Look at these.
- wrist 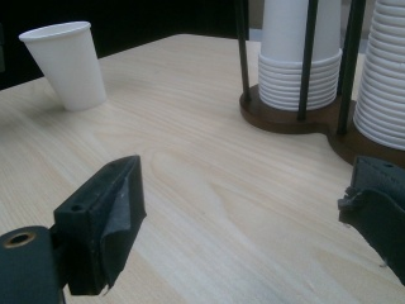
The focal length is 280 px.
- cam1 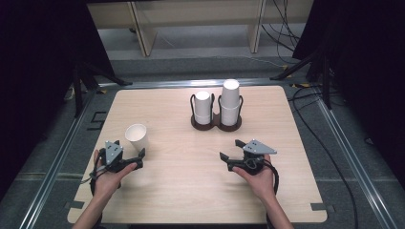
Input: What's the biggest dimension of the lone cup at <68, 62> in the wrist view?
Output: It measures roughly 11.3 centimetres.
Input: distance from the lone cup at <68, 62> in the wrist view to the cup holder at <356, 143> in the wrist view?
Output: That's roughly 30.1 centimetres.
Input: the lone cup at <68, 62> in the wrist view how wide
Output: 6.2 centimetres or so.
